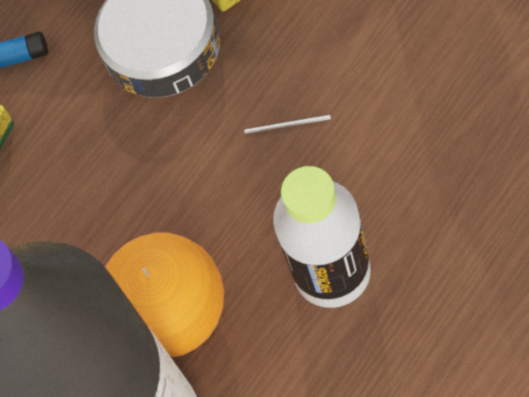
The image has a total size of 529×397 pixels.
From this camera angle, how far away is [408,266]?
88.0 centimetres

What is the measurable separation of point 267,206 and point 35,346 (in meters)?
0.329

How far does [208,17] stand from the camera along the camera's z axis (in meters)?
0.941

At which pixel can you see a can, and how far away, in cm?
(157,44), 93.7 cm

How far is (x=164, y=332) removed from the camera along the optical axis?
825mm

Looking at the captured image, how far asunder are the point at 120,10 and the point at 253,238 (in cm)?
19.0

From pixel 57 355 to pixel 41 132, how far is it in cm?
37.4

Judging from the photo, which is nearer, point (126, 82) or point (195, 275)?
point (195, 275)

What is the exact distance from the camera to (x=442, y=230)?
88.7cm

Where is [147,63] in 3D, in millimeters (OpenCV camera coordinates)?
(-80, -92, 932)

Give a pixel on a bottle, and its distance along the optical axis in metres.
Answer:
(321, 238), 0.788 metres

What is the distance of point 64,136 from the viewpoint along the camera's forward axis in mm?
959

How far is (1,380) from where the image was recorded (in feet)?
2.026

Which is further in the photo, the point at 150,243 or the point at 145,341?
the point at 150,243

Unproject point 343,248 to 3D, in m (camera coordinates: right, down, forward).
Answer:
(0.046, 0.029, 0.800)

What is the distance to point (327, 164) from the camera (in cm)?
91.9

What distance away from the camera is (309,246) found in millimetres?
793

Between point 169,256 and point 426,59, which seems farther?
point 426,59

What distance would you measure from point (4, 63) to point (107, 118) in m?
0.089
